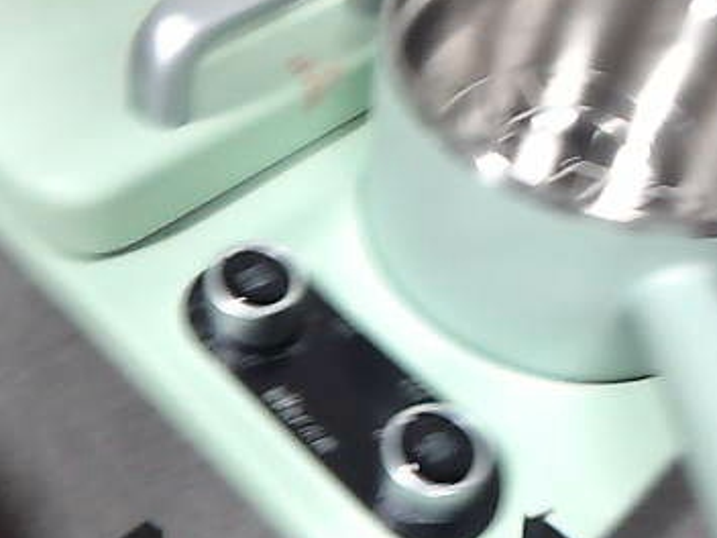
Please report how much more distance separates the camera from the point at (571, 135) than from the point at (229, 439). (Unit: metres) Return JSON.
Answer:
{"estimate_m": 0.07}
Please report how much more distance separates the camera from the point at (216, 113) than from the point at (626, 225). (Unit: metres) Return JSON.
Answer:
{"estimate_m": 0.08}
Please report how much more distance separates the camera from the point at (39, 424) than from the point at (345, 477). (Unit: metres) Return JSON.
Answer:
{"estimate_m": 0.06}
So how far away from us is the small mint-green steamer pot @ (599, 151) in this picture in metres? Return JSON.
Answer:
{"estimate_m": 0.37}
I want to know how far the point at (3, 49) is from the camera. (Unit: metres) Return JSON.
Answer:
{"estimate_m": 0.35}
Find the distance between the point at (3, 49) and the point at (571, 135). (Unit: metres) Return JSON.
Answer:
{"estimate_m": 0.22}
